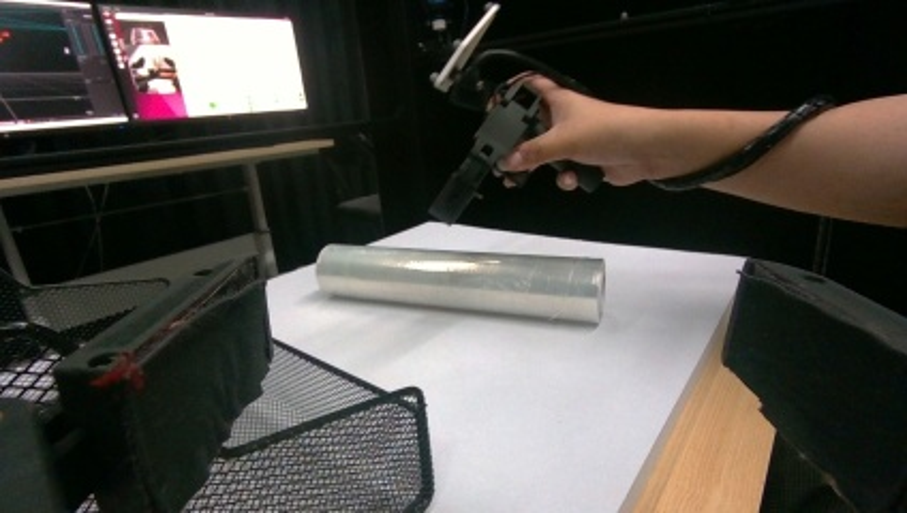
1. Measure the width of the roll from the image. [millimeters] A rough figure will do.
I'd estimate 55mm.
